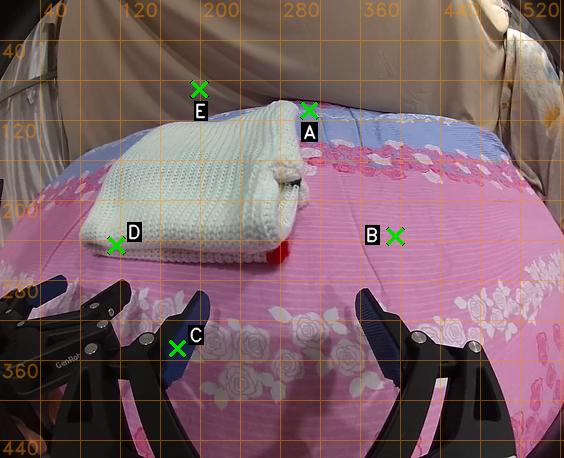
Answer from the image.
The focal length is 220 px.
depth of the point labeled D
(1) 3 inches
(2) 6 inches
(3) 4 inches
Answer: (2)
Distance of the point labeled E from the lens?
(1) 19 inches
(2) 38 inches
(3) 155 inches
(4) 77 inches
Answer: (1)
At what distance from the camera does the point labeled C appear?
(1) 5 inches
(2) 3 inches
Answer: (2)
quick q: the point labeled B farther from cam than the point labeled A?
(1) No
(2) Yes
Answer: (1)
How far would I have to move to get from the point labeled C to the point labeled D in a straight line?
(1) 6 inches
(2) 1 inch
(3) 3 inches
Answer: (1)
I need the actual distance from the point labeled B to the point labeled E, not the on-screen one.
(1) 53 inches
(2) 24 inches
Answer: (2)
